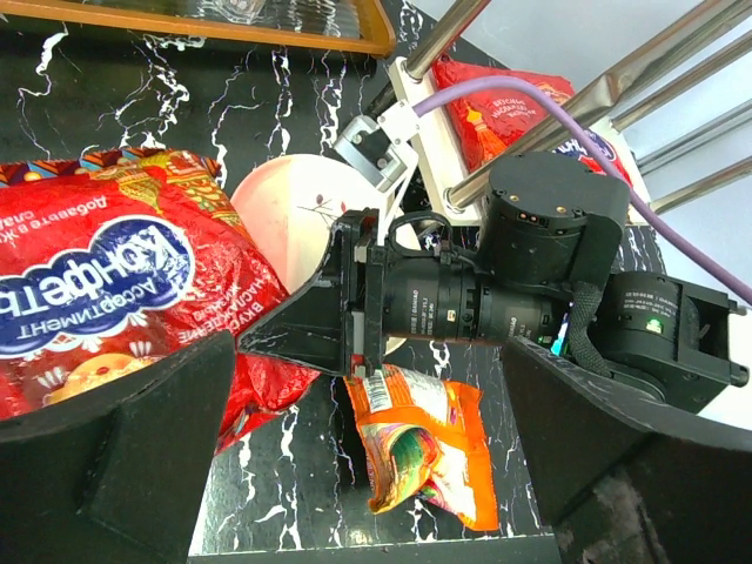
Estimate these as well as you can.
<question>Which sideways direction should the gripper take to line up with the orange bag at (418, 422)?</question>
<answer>right</answer>
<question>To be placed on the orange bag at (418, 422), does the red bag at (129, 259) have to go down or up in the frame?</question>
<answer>down</answer>
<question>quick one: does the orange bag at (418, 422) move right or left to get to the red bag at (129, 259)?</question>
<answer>left</answer>
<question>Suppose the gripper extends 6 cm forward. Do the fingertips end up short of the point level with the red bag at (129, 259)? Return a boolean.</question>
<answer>true</answer>
